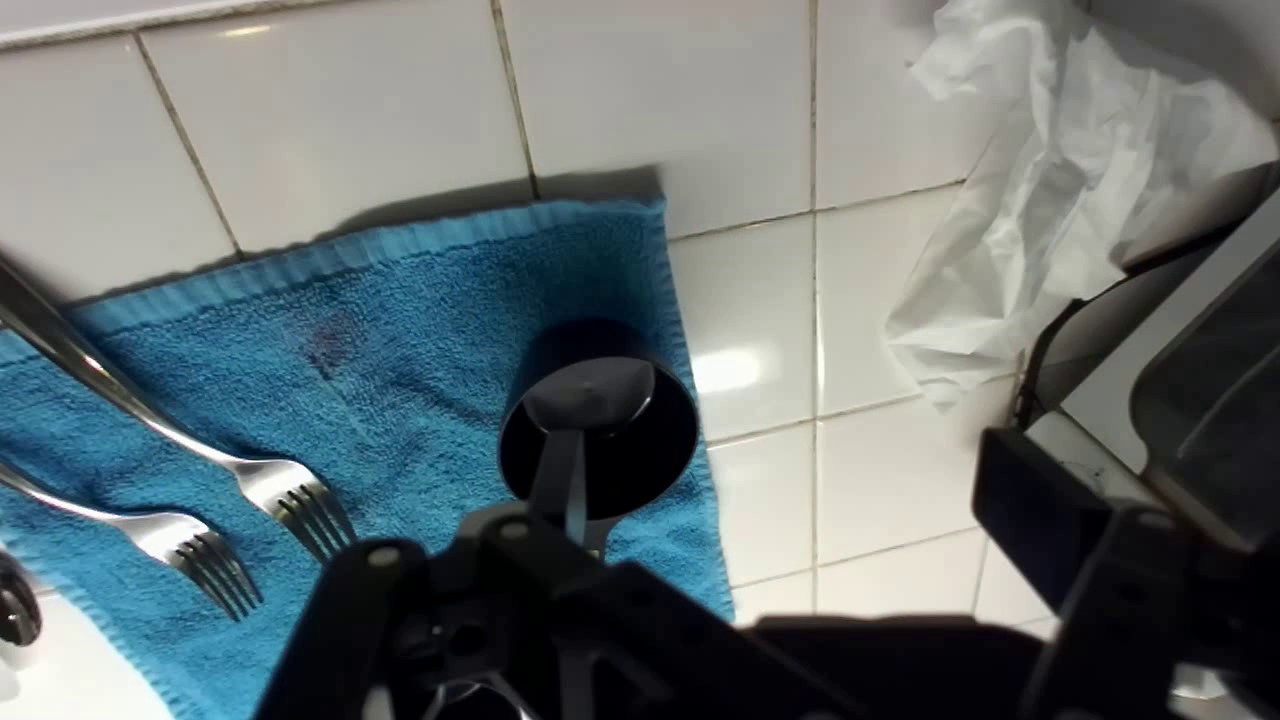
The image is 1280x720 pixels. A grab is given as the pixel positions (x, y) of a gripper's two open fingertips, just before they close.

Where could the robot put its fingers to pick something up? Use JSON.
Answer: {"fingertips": [[471, 421], [656, 311]]}

